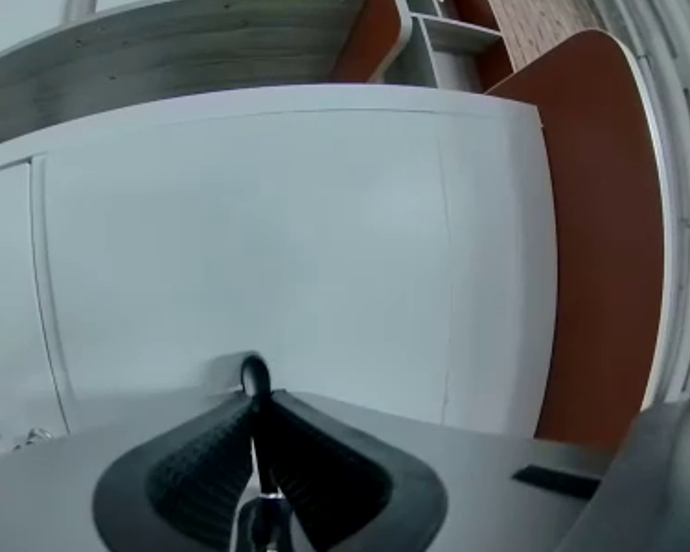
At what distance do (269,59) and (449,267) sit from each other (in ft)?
1.285

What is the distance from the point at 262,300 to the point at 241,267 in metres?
0.015

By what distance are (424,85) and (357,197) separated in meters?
0.675

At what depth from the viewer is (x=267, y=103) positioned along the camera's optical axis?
0.096m

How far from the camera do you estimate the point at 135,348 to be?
90 millimetres

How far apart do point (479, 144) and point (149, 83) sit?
45.1cm

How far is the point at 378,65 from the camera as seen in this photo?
10.25 inches

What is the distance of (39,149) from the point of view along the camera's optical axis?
0.217 feet

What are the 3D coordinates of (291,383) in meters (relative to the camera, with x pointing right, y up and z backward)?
(-0.021, -0.046, -0.113)

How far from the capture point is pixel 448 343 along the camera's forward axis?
0.425ft

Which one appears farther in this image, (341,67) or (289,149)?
(341,67)

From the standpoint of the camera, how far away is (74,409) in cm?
8.3

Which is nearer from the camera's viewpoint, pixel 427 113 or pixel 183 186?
pixel 183 186

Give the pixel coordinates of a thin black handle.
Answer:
(251, 378)

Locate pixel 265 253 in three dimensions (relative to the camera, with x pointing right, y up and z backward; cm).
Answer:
(-2.9, 0.9, -10.2)

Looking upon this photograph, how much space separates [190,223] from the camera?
0.301ft

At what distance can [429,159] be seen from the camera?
118 mm
